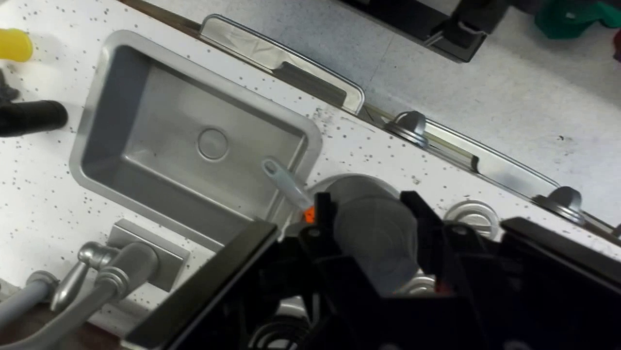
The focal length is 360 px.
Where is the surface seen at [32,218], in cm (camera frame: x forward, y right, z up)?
(45.2, -35.2, -5.4)

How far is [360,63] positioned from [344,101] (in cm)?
44.4

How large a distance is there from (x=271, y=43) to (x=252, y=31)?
3.1cm

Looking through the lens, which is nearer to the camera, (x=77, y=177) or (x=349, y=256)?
(x=349, y=256)

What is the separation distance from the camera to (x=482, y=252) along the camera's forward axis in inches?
4.52

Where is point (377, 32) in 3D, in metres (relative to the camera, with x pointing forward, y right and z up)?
(0.865, 0.165, 0.347)

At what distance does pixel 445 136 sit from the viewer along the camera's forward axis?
1.598 ft

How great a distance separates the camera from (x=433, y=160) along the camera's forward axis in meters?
0.365

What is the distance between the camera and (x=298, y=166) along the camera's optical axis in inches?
15.13

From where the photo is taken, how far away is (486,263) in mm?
102

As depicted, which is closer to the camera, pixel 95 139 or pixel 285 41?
pixel 95 139

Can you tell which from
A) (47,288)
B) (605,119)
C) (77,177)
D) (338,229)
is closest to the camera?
(338,229)

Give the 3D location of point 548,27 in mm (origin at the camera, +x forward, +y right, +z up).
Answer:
(785, 527, 326)

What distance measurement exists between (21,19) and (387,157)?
1.348 feet

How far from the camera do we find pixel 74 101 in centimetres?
39.4

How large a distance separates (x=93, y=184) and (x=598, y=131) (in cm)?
104.6

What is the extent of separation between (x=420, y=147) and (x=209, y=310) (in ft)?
1.104

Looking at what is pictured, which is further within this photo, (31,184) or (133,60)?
(31,184)

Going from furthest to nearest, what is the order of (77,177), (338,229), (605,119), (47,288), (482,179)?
(605,119) > (47,288) > (77,177) > (482,179) > (338,229)

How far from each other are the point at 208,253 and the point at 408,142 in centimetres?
26.1

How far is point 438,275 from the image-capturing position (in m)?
0.122

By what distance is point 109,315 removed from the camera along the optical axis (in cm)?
46.7

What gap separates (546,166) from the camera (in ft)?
2.916
